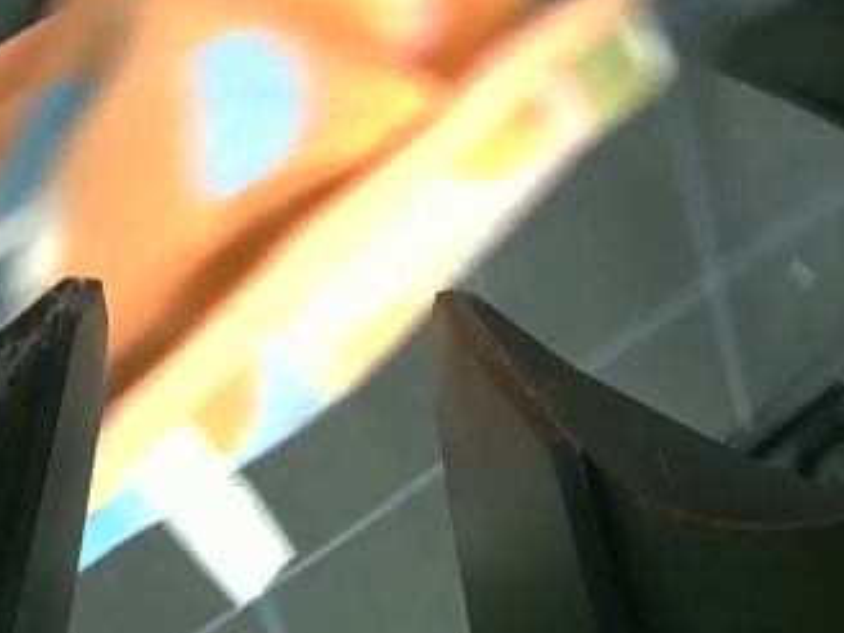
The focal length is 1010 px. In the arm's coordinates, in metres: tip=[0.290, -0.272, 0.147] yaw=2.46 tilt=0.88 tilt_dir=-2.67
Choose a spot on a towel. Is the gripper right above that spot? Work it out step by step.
Towel: pixel (302, 78)
Spot straight below the gripper: (78, 225)
Error right in the image: about 0.057 m
Error up in the image: about 0.035 m
Image right, in the arm's axes = (cos(yaw), sin(yaw)) = (cos(2.46), sin(2.46)) = (-0.777, 0.630)
Image up, in the arm's axes = (-sin(yaw), cos(yaw)) = (-0.630, -0.777)
Move = error right * image right + error up * image up = 0.057 * (-0.777, 0.630) + 0.035 * (-0.630, -0.777) = (-0.066, 0.009) m
New position = tip + move = (0.290, -0.272) + (-0.066, 0.009) = (0.224, -0.263) m
Distance to move = sqrt((-0.066)^2 + 0.009^2) = 0.067 m
Lined up (within 0.02 m)? 0.067 >= 0.02, so no
